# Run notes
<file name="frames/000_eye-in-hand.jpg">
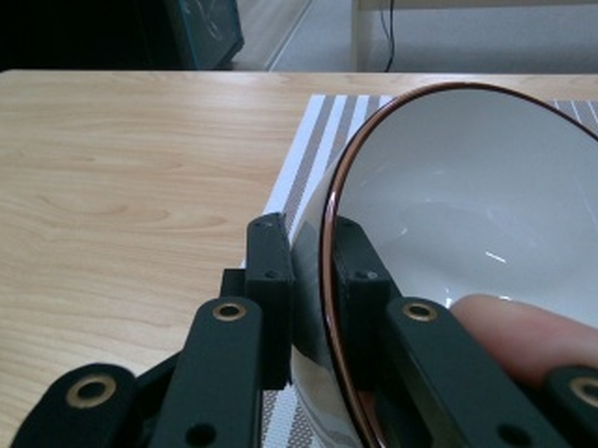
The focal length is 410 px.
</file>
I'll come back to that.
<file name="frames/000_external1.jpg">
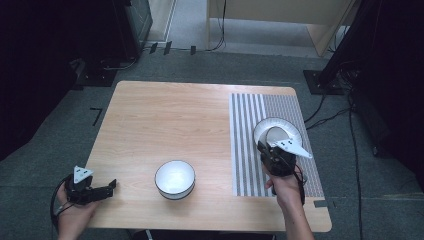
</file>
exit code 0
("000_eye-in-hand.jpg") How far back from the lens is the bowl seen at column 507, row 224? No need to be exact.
7 inches

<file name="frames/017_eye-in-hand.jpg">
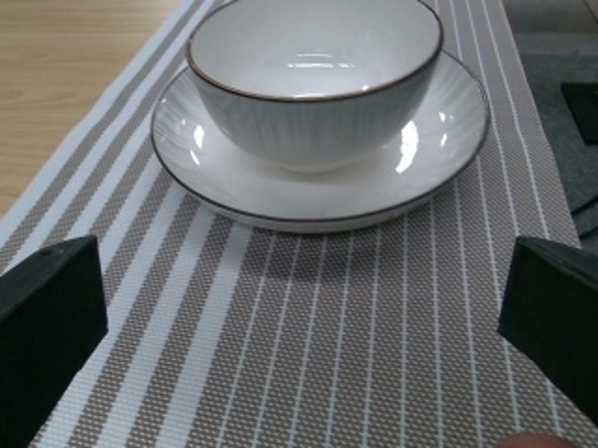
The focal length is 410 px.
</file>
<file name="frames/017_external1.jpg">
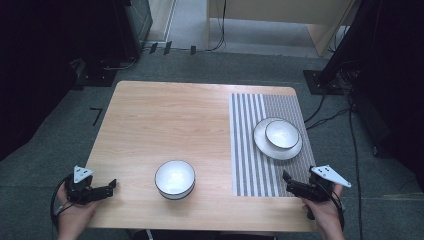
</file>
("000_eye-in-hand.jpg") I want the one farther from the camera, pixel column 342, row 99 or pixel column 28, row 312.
pixel column 342, row 99

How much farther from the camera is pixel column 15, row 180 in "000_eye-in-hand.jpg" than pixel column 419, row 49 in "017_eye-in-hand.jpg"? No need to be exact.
7 inches

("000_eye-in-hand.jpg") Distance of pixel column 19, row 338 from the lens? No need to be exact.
10 inches

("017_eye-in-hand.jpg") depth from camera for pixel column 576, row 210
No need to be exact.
41 inches

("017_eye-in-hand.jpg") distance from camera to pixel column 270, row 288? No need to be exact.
7 inches

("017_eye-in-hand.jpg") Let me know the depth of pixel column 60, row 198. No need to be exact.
9 inches

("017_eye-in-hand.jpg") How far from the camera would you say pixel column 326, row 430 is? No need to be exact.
6 inches

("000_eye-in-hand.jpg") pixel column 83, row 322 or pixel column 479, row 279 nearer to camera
pixel column 479, row 279

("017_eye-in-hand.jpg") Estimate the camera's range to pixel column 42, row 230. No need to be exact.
9 inches

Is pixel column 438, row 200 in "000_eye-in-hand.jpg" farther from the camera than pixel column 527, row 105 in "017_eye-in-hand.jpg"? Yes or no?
no

